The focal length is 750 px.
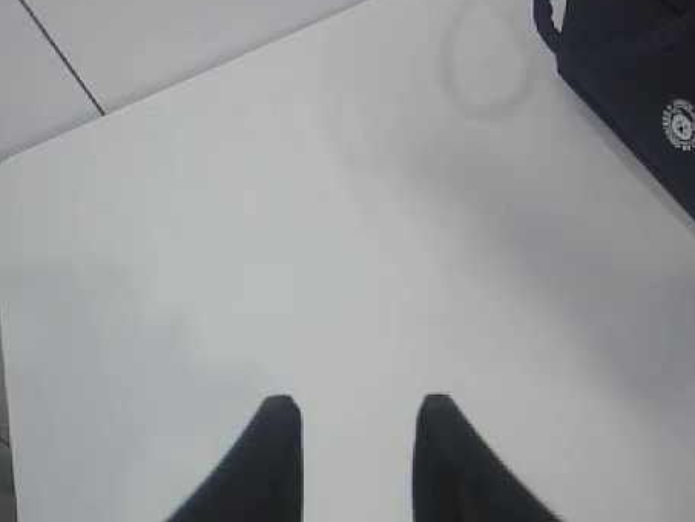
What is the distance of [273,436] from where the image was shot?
0.101 meters

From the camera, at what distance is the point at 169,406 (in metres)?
0.568

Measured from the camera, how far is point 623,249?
0.542m

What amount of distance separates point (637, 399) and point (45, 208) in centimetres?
54.3

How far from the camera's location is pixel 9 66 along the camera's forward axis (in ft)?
2.197

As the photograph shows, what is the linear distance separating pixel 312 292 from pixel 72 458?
216 millimetres

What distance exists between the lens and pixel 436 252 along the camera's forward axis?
579 mm

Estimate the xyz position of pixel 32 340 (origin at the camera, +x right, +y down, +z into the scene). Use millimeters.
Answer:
(-263, 66, 635)

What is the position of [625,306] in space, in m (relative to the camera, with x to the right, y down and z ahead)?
(0.189, 0.031, 0.519)

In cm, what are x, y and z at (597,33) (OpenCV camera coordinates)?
(17.3, -15.8, 52.6)

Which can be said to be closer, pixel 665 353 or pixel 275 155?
pixel 665 353

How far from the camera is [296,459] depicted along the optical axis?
0.107 meters

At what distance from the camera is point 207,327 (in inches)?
23.49

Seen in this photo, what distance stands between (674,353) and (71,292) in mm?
478

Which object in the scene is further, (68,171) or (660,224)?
(68,171)

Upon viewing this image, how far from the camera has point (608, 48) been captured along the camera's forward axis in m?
0.493

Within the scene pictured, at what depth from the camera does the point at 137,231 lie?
0.672 metres

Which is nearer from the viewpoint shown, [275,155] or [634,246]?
[634,246]

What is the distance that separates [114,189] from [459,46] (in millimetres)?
346

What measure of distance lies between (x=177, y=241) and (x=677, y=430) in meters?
0.413

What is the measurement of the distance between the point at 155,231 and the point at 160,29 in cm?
19.6
